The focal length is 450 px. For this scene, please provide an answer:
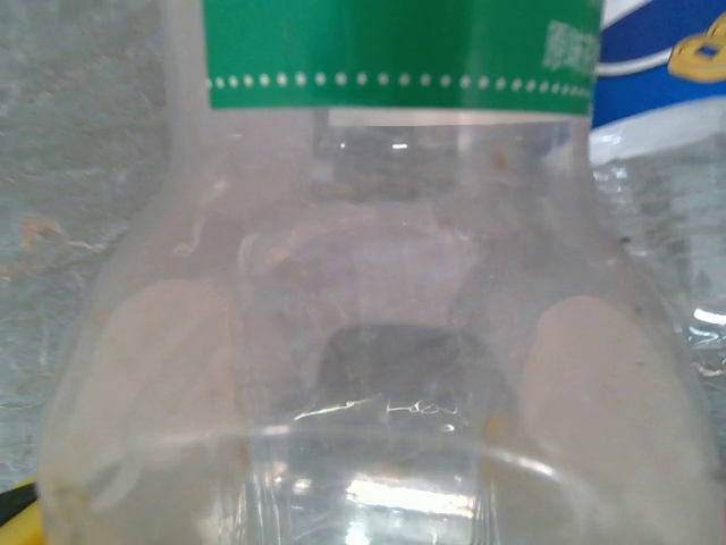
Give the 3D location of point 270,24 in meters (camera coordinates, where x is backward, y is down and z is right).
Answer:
(-0.154, -0.087, -0.030)

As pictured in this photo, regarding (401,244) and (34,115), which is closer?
(401,244)

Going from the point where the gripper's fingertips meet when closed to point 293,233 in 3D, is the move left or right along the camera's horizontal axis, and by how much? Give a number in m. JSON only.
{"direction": "left", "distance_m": 0.026}

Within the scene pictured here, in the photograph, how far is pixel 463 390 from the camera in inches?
6.31

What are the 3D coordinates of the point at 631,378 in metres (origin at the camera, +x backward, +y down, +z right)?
(-0.155, 0.037, 0.096)

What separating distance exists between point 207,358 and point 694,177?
0.194m

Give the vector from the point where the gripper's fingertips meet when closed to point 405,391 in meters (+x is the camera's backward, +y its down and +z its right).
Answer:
(-0.070, 0.008, 0.016)

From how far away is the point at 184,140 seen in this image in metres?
0.178

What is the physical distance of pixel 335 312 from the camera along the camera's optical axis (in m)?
0.168

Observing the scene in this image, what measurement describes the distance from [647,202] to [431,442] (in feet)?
0.389

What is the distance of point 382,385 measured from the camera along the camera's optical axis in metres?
0.164

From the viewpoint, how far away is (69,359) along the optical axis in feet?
0.620

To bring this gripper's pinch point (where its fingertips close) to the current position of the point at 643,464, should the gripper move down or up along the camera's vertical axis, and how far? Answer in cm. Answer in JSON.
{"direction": "down", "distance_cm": 3.0}

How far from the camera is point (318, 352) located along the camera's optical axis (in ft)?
0.547

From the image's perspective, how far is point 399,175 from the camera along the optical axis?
0.556 ft

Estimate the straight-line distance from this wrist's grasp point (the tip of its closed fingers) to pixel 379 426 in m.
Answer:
0.067

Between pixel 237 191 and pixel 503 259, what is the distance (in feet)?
0.346

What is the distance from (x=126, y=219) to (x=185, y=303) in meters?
0.049

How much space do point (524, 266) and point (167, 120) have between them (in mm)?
156

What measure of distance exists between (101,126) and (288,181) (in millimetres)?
89

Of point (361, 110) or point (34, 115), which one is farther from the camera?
point (34, 115)

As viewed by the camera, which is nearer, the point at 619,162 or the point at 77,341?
the point at 619,162

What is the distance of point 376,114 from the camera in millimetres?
164

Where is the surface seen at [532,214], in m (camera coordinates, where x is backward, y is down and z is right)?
(-0.168, -0.022, 0.066)

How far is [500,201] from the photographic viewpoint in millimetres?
169
